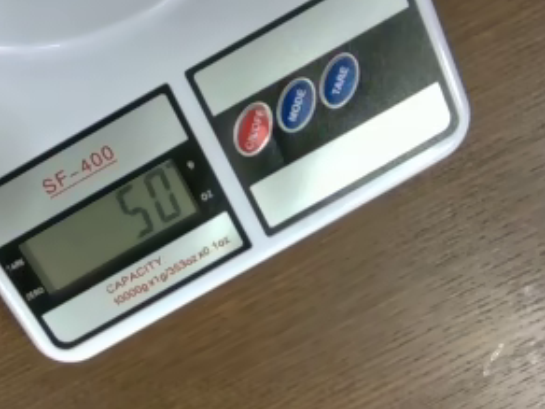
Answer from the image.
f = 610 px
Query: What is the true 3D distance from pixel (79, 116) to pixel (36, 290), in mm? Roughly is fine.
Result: 53
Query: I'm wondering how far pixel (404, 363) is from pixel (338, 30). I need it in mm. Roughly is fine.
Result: 116
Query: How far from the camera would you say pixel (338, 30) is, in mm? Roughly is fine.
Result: 184
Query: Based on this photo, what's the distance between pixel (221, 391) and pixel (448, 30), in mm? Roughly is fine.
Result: 142
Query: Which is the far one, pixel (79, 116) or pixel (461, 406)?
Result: pixel (461, 406)
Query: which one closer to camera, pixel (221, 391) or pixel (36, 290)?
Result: pixel (36, 290)
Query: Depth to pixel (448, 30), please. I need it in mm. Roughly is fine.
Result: 215
